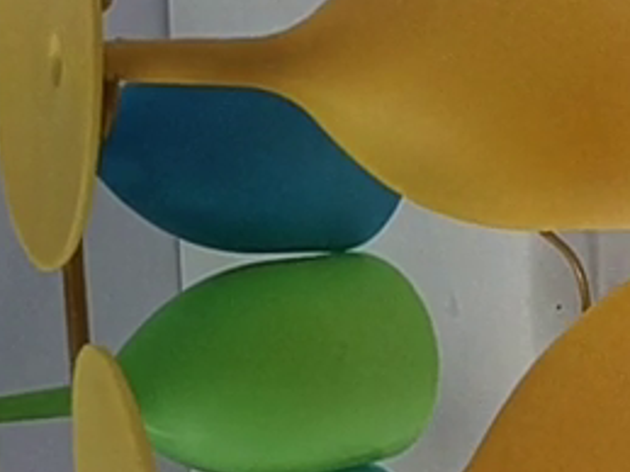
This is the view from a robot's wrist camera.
From the viewpoint of this photo, the spot at 356,35 is 16.8cm away.
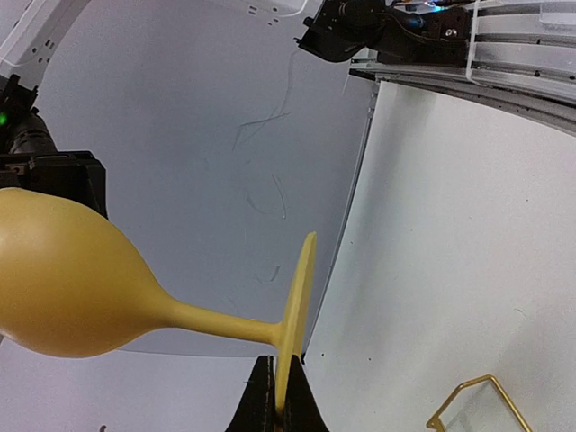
From the viewpoint of this photo, the spot at 175,42 is 45.2cm away.
